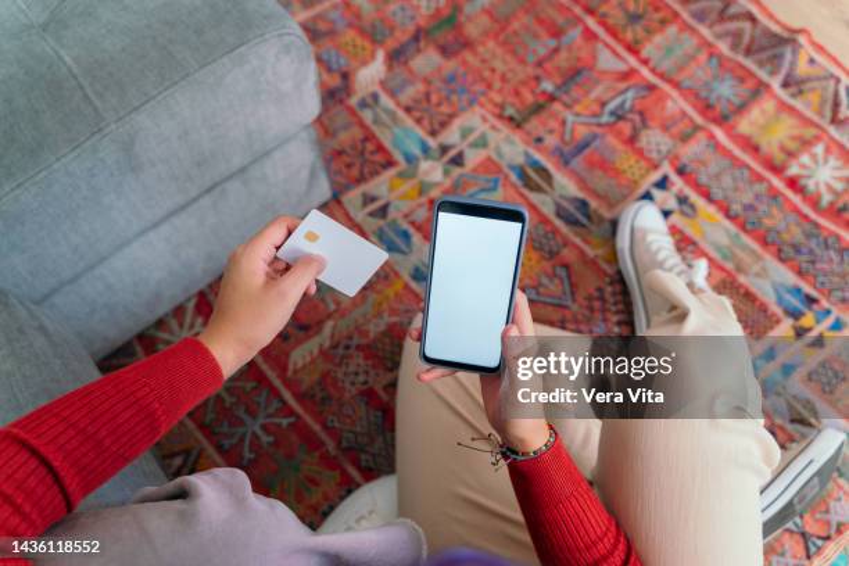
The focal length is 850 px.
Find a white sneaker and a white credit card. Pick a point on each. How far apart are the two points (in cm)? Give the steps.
White sneaker: at (648, 257), depth ≈ 113.0 cm
White credit card: at (335, 251), depth ≈ 89.0 cm
Gap in the image plane ≈ 39.0 cm
Depth gap = 113.0 − 89.0 = 24.0 cm
Straight-line distance = √(gap in the image plane² + depth gap²) = √(39.0² + 24.0²) = 45.8 cm
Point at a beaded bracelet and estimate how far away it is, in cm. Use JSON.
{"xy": [533, 452], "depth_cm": 72.5}
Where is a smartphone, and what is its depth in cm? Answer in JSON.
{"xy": [470, 282], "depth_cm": 82.1}
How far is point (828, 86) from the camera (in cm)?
125.8
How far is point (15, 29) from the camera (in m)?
0.886
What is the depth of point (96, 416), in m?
0.672
